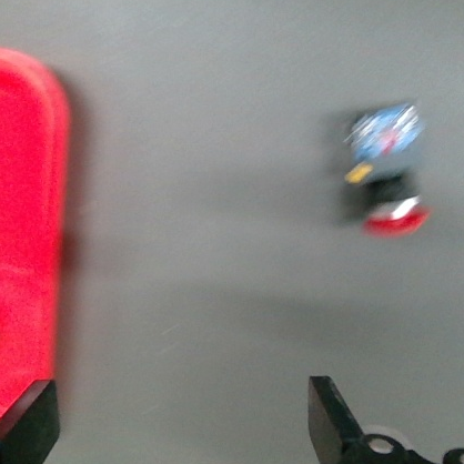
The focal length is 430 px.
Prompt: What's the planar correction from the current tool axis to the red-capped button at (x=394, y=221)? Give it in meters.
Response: It's 0.129 meters right and 0.066 meters up in the gripper's frame.

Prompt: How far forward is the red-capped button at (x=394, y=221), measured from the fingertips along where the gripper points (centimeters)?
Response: I'd say 12.1 centimeters.

